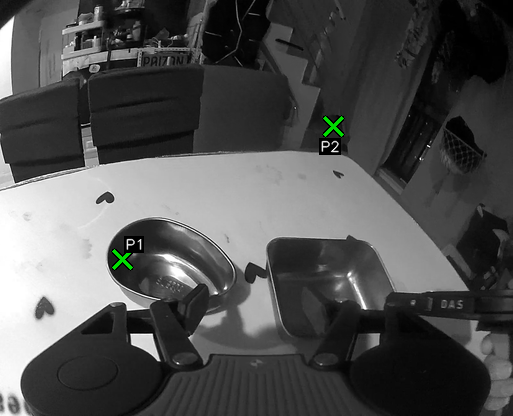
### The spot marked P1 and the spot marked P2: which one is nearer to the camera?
Checking the spot marked P1 against the spot marked P2, the one with less depth is the spot marked P1.

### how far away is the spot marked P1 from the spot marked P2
The distance of the spot marked P2 from the spot marked P1 is about 106.6 inches.

